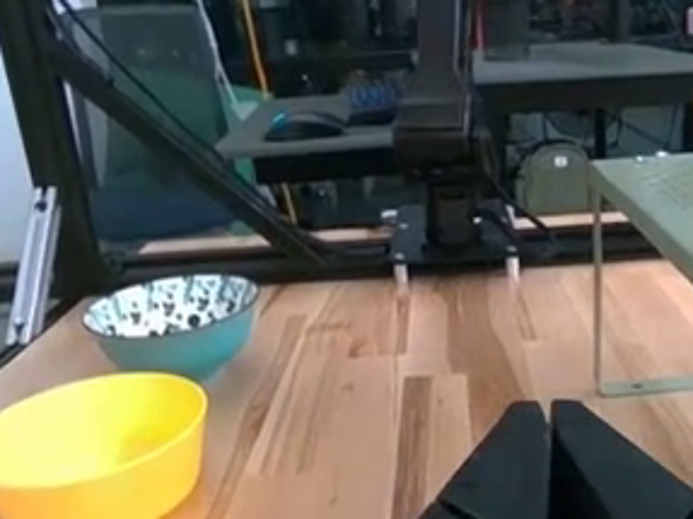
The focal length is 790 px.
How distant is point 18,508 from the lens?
0.40 metres

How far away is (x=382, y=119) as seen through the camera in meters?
1.27

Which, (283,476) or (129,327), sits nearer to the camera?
(283,476)

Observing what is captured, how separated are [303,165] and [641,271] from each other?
1.946ft

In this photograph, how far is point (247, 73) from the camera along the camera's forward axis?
3.68 m

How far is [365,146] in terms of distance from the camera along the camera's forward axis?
45.09 inches

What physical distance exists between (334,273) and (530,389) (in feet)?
1.00

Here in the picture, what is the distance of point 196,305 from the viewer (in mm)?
629

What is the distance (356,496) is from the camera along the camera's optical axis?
0.42 metres

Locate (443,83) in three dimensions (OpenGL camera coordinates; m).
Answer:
(0.089, 0.158, -0.707)

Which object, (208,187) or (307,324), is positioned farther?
(208,187)

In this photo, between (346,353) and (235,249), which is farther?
(235,249)

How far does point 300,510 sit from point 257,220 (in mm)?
407

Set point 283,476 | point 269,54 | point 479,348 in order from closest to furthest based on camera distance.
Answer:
point 283,476 < point 479,348 < point 269,54

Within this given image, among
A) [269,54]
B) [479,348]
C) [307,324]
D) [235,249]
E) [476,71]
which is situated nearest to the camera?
[479,348]

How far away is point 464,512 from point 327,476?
1.266 ft

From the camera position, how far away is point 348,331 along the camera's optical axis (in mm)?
639

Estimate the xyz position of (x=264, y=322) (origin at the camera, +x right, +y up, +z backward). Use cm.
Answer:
(-6.7, -5.4, -68.4)

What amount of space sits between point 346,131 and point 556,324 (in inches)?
26.45

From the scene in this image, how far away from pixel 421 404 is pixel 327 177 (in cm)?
69.8

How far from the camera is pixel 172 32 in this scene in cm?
272.2

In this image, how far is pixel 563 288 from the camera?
0.68 meters

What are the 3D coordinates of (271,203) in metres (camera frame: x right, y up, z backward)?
(-0.069, 0.053, -0.791)
